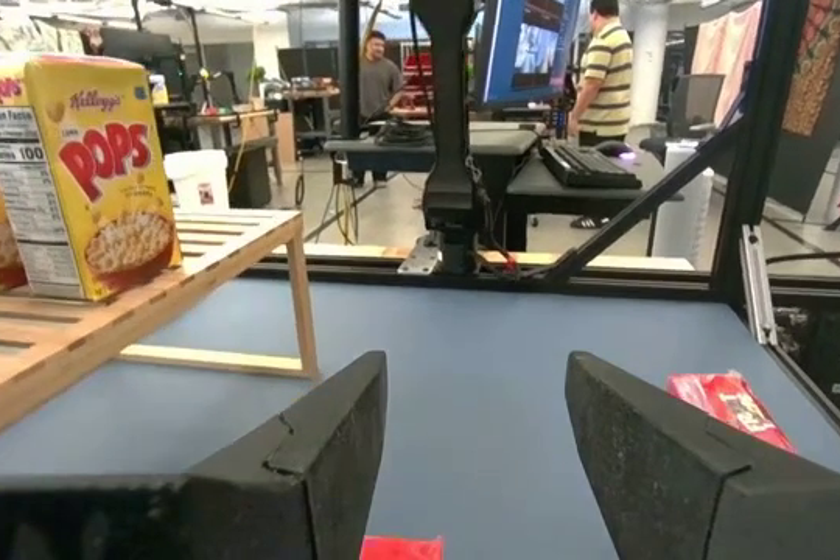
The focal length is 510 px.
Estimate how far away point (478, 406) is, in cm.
46.2
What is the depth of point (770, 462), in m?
0.061
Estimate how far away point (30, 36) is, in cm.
345.7
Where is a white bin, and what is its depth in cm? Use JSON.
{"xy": [195, 168], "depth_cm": 383.9}
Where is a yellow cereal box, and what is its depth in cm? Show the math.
Location: (66, 114)
Endpoints: (51, 55), (99, 299)
Size in the image = sqrt((99 - 51)^2 + (299 - 55)^2) = 249 px
True size ≈ 12.0 cm
Distance = focal length * true size / size in the image = 510 * 12.0 / 249 = 24.6 cm
